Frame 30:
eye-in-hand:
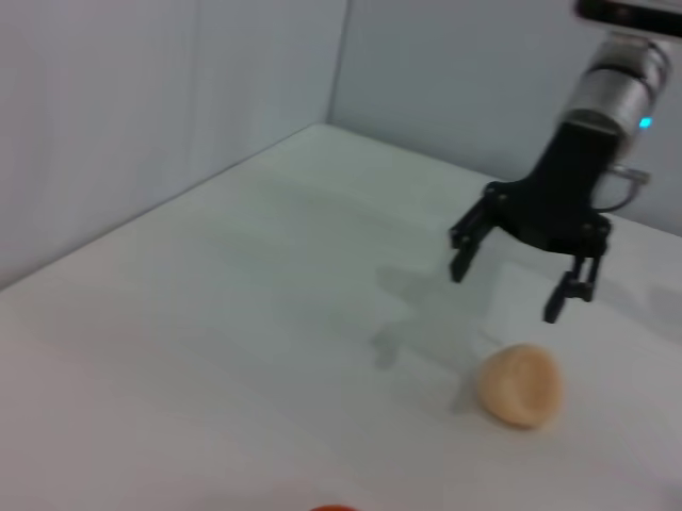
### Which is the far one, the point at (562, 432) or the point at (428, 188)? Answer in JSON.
{"result": "point at (428, 188)"}

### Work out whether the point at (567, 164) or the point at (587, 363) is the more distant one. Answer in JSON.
{"result": "point at (587, 363)"}

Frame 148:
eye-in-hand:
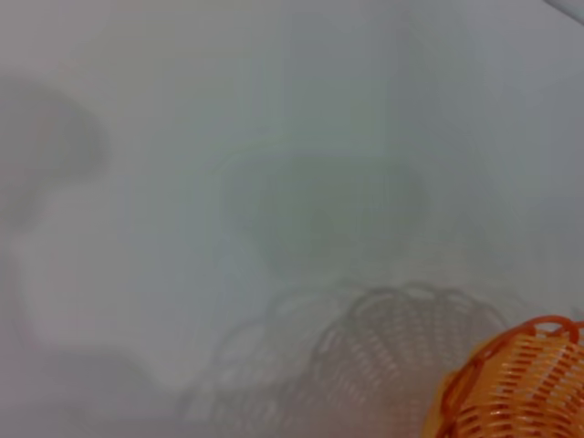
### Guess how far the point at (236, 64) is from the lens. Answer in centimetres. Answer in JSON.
{"result_cm": 21}

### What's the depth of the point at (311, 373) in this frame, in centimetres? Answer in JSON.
{"result_cm": 20}

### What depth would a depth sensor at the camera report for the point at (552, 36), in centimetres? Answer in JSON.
{"result_cm": 37}

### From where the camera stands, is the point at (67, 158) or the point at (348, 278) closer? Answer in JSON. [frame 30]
{"result": "point at (67, 158)"}

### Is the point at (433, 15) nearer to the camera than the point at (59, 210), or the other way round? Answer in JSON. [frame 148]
{"result": "point at (59, 210)"}

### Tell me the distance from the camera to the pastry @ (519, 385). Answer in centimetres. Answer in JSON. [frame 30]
{"result_cm": 45}

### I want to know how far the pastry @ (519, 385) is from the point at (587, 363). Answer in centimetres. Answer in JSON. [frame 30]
{"result_cm": 12}

